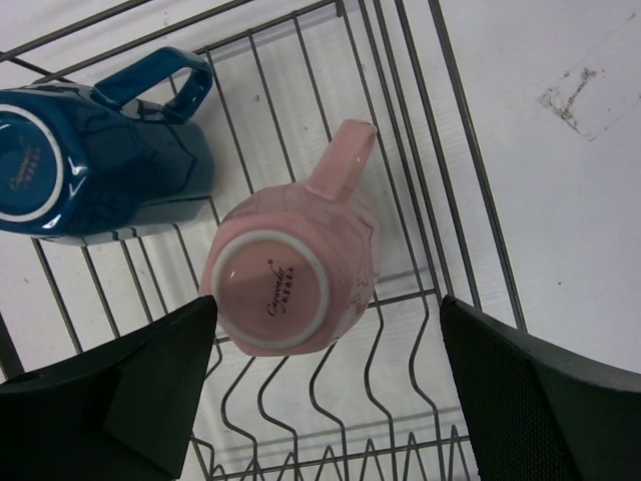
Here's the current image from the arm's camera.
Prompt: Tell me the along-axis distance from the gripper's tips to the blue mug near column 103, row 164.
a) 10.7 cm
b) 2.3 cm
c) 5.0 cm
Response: c) 5.0 cm

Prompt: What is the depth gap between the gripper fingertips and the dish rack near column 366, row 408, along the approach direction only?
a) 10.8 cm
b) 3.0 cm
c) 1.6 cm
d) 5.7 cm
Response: c) 1.6 cm

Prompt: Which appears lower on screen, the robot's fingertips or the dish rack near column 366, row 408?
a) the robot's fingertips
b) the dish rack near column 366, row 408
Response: b) the dish rack near column 366, row 408

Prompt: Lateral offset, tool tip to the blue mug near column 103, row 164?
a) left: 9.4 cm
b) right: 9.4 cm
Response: a) left: 9.4 cm

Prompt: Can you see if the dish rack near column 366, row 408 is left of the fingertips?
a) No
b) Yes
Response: a) No

